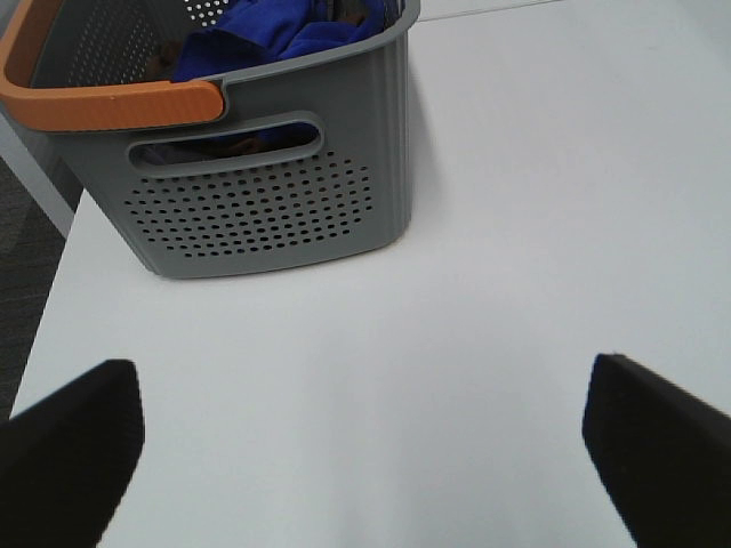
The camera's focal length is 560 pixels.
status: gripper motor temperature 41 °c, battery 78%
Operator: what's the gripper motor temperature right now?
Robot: the gripper motor is at 41 °c.
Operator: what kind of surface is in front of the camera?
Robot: it's a plain, smooth white tabletop.
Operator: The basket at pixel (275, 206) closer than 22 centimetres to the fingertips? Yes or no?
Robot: No
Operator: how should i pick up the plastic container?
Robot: grip it by the handles
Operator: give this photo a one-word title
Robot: laundry
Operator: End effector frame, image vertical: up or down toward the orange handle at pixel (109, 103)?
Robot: Up
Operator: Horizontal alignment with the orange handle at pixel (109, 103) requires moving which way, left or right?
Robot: Left
